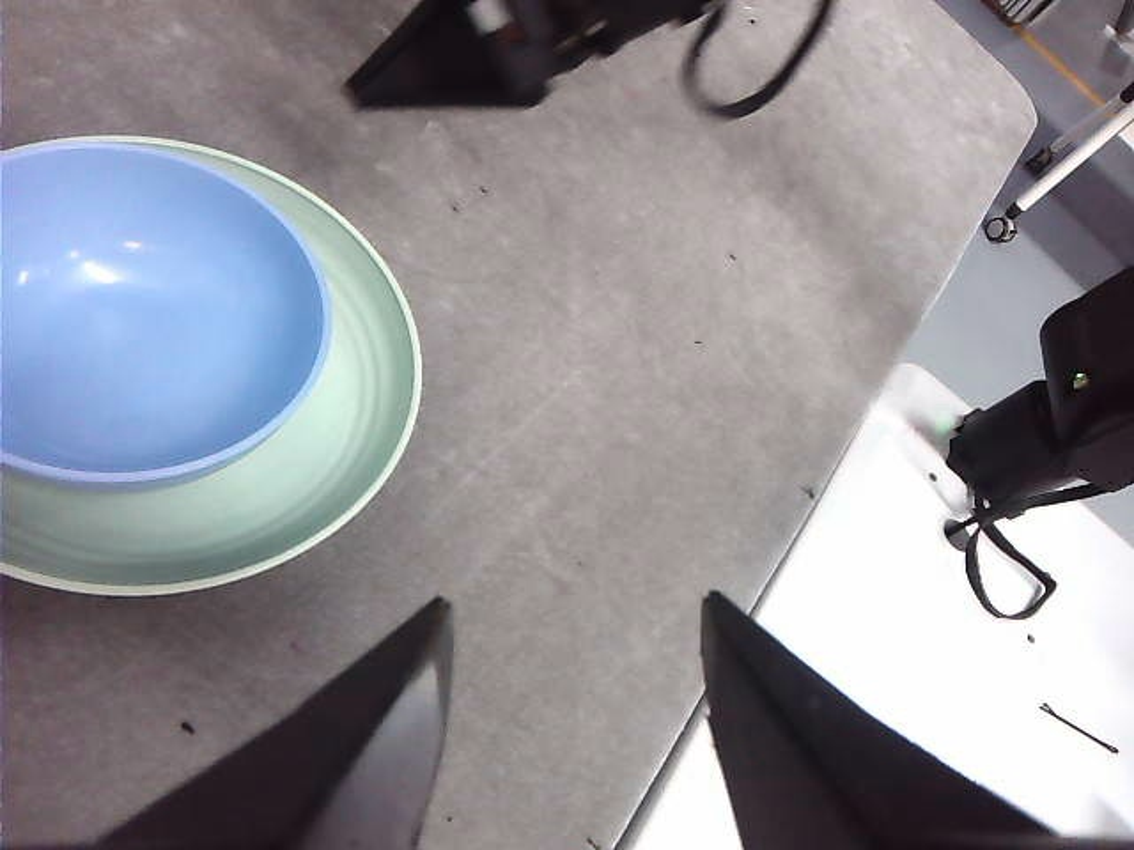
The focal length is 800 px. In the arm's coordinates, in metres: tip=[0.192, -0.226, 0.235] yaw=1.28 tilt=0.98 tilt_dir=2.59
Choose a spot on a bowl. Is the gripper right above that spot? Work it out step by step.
Bowl: at (149, 301)
Spot straight below the gripper: (375, 810)
Offset right in the picture: about -0.116 m
Offset up in the picture: about 0.171 m
Picture right, in the arm's axes = (cos(yaw), sin(yaw)) = (cos(1.28), sin(1.28)) = (0.287, 0.958)
Picture up, in the arm's axes = (-sin(yaw), cos(yaw)) = (-0.958, 0.287)
Move = offset right * picture right + offset up * picture up = -0.116 * (0.287, 0.958) + 0.171 * (-0.958, 0.287) = (-0.197, -0.062) m
New position = tip + move = (0.192, -0.226) + (-0.197, -0.062) = (-0.005, -0.288) m
Length of the move = sqrt((-0.197)^2 + (-0.062)^2) = 0.207 m
Lined up (within 0.02 m)? 0.207 >= 0.02, so no
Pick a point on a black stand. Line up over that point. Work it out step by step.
Black stand: at (1046, 436)
Spot straight below the gripper: (375, 810)
Offset right in the picture: about 0.327 m
Offset up in the picture: about 0.193 m
Picture right, in the arm's axes = (cos(yaw), sin(yaw)) = (cos(1.28), sin(1.28)) = (0.287, 0.958)
Picture up, in the arm's axes = (-sin(yaw), cos(yaw)) = (-0.958, 0.287)
Move = offset right * picture right + offset up * picture up = 0.327 * (0.287, 0.958) + 0.193 * (-0.958, 0.287) = (-0.091, 0.369) m
New position = tip + move = (0.192, -0.226) + (-0.091, 0.369) = (0.101, 0.143) m
Length of the move = sqrt((-0.091)^2 + 0.369^2) = 0.380 m
Lined up to begin with (within 0.02 m)? 0.380 >= 0.02, so no
